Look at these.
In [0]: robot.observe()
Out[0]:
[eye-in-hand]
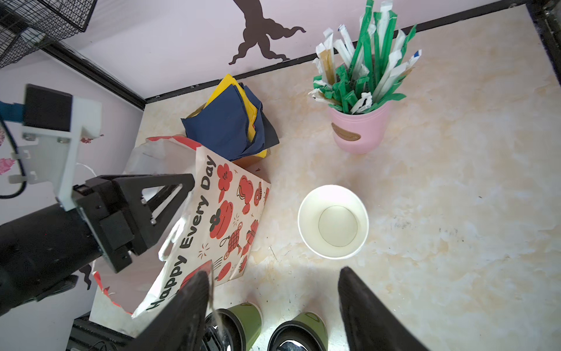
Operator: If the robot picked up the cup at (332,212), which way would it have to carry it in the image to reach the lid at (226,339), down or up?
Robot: down
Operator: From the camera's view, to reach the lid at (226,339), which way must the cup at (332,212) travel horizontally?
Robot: left
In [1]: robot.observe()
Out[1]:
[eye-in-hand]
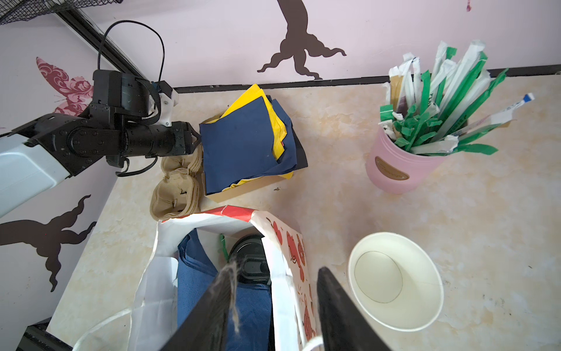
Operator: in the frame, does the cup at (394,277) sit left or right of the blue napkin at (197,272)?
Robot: right
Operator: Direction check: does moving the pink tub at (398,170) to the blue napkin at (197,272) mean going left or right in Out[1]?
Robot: left
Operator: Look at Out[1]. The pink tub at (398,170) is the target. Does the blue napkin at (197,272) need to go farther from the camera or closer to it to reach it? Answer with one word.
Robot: farther
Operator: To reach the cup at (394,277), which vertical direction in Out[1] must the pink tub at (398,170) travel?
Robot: down
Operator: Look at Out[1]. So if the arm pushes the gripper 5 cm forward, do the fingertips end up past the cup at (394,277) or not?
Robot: no
